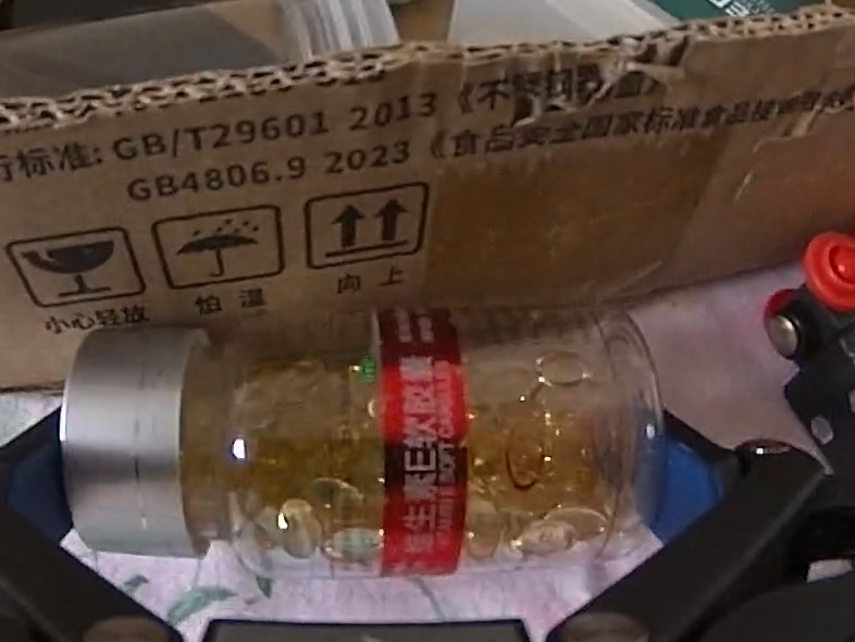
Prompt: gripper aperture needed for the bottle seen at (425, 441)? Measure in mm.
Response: 41 millimetres

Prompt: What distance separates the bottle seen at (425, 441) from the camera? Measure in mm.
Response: 112 millimetres

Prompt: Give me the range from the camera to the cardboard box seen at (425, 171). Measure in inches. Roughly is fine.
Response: 5 inches

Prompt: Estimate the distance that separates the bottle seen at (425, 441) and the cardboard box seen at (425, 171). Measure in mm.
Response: 41 millimetres

